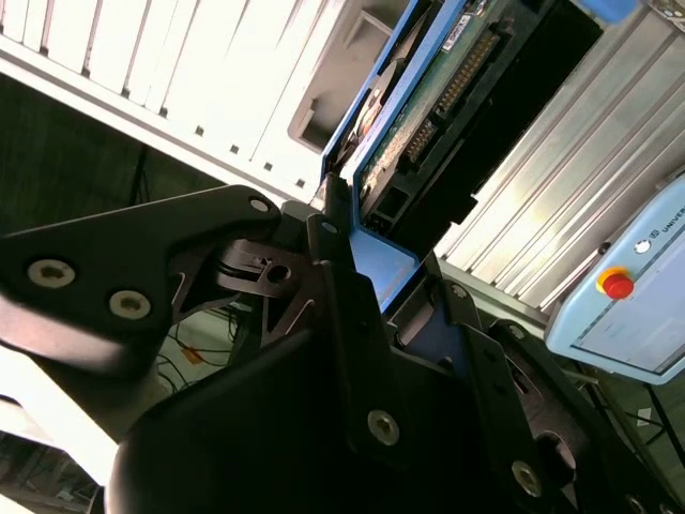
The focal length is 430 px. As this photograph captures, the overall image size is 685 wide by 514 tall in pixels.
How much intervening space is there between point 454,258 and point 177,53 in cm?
37.8

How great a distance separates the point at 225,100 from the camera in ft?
1.41

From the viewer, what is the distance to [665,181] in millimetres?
442

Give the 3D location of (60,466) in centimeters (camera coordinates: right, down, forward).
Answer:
(-132.2, 100.2, 197.3)

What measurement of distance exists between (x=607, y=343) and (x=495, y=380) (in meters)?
0.56

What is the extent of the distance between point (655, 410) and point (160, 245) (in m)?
2.31

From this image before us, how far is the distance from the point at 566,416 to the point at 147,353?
0.318 feet

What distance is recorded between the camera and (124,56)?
1.339 feet

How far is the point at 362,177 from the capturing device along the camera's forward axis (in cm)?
15.7

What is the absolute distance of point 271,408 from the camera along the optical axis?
7.0cm

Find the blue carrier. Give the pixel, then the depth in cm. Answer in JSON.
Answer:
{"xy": [377, 262], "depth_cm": 13.8}

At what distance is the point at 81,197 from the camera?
4.474 feet

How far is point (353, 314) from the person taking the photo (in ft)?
0.29

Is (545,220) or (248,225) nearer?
(248,225)

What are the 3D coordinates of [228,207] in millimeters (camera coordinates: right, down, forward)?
(-28, -12, 106)

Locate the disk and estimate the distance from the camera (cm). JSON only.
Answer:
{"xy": [428, 107], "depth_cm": 12.3}

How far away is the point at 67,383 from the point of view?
6.8 centimetres

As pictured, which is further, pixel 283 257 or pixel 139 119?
pixel 139 119

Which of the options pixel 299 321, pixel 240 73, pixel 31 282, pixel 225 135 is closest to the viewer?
pixel 31 282
